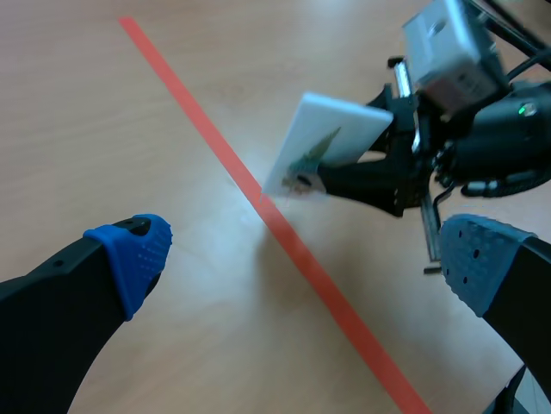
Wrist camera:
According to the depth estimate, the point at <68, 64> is 15.2 in from the camera.
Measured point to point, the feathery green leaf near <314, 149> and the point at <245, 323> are 5.7 in apart.
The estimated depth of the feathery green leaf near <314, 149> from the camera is 8.9 in.
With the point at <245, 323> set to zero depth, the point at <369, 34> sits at 10.0 in.
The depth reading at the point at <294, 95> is 16.5 in.
